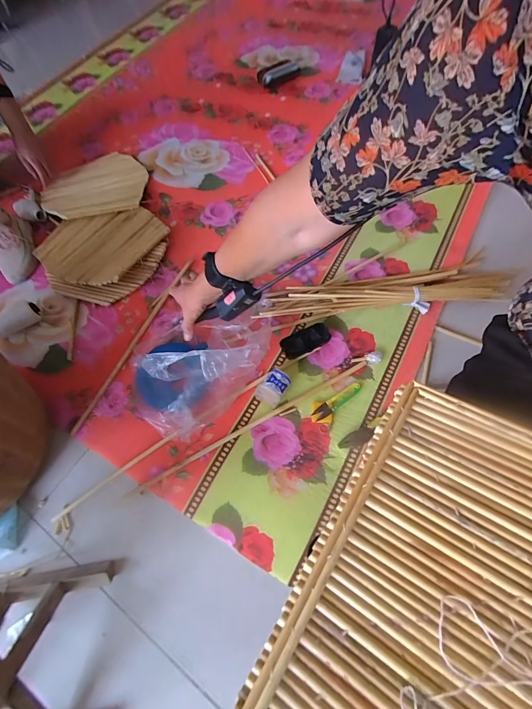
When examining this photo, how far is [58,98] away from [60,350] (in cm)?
107.6

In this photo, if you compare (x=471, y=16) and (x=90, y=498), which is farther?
(x=90, y=498)

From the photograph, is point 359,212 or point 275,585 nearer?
point 359,212

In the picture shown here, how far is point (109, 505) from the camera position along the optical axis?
60.5 centimetres

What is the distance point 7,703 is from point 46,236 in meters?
0.940

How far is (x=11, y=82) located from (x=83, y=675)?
8.272 ft

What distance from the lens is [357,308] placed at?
731 mm

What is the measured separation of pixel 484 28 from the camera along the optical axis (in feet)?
0.473

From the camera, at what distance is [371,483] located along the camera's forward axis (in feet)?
0.798

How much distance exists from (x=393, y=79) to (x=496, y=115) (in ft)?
0.206

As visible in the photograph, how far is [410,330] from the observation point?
2.336ft

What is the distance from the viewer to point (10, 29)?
140.0 centimetres

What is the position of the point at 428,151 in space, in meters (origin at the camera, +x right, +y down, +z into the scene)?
(0.102, -0.128, 0.203)

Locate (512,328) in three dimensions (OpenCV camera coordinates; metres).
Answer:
(0.267, -0.028, 0.348)

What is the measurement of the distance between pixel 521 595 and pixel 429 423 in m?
0.118

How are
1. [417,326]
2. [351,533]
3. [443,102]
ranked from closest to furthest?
1. [443,102]
2. [351,533]
3. [417,326]

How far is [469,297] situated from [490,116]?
65.3 centimetres

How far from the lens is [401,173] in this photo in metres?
0.223

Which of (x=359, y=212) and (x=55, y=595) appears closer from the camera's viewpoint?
(x=359, y=212)

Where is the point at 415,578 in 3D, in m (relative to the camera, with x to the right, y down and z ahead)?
(0.098, 0.147, 0.211)

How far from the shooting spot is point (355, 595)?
207mm

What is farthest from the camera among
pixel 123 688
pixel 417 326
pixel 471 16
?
pixel 417 326

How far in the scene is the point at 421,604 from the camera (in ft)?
0.665
